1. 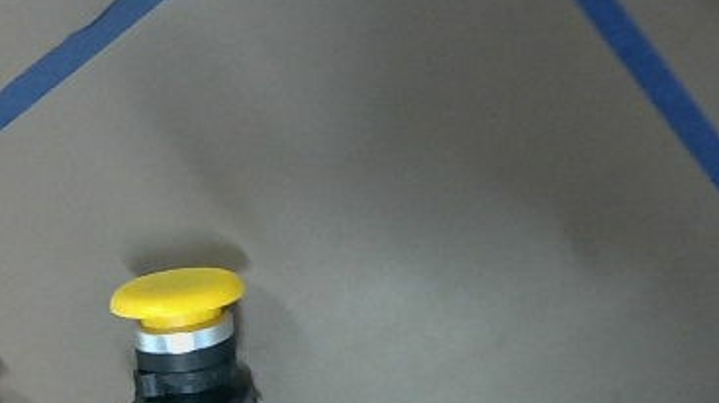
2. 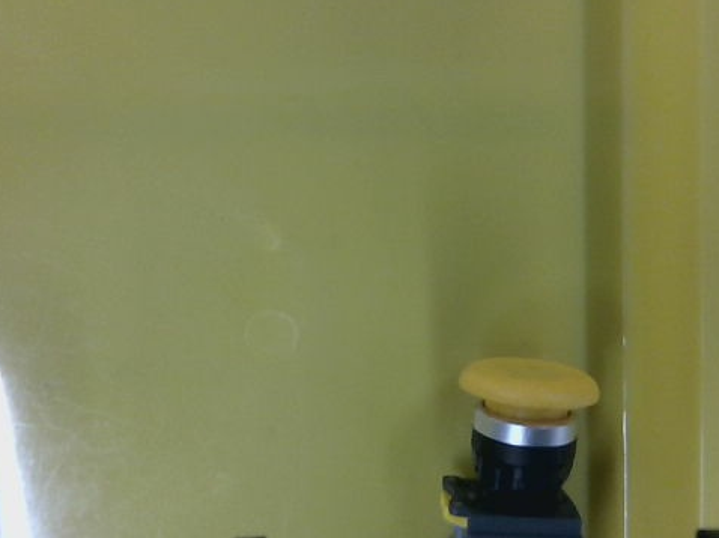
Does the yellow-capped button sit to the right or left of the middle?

right

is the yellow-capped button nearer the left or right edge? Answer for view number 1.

left

